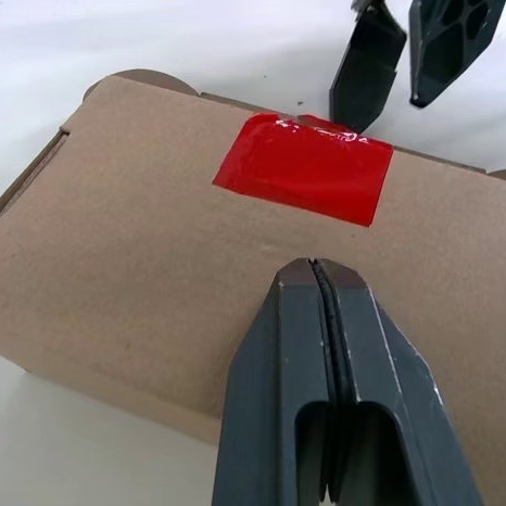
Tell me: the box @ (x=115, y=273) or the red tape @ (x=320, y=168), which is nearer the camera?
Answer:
the box
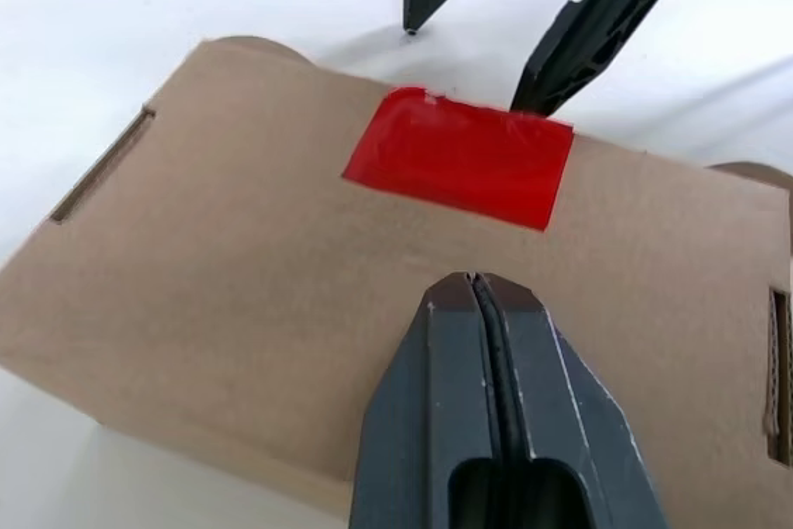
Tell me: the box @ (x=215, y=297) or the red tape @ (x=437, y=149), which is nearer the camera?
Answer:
the box
